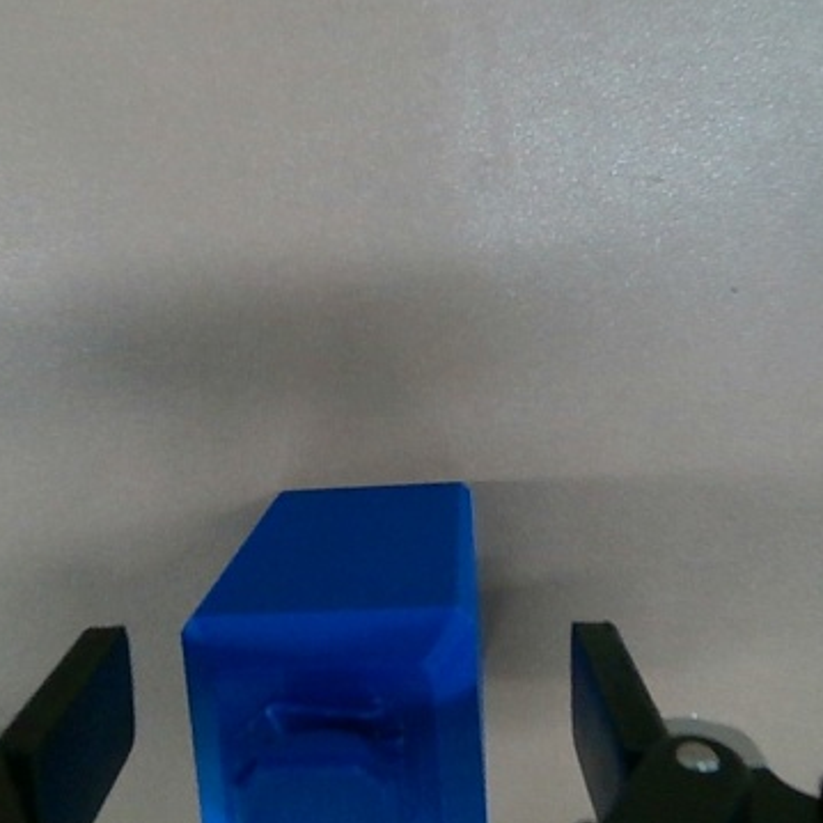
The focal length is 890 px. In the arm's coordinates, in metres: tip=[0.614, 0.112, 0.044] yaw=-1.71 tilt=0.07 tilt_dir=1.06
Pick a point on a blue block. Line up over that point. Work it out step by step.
Blue block: at (345, 682)
Where the gripper would land: (358, 630)
Offset right in the picture ≈ 0.001 m
Offset up in the picture ≈ 0.001 m
Picture right, in the arm's axes = (cos(yaw), sin(yaw)) = (cos(-1.71), sin(-1.71)) = (-0.139, -0.990)
Picture up, in the arm's axes = (-sin(yaw), cos(yaw)) = (0.990, -0.139)
Move = offset right · picture right + offset up · picture up = 0.001 · (-0.139, -0.990) + 0.001 · (0.990, -0.139) = (0.001, -0.001) m
Goal = tip + move = (0.614, 0.112) + (0.001, -0.001) = (0.615, 0.111) m
Distance to move = √(0.001² + (-0.001)²) = 0.001 m
Lined up to begin with (within 0.02 m)? 0.001 < 0.02, so yes
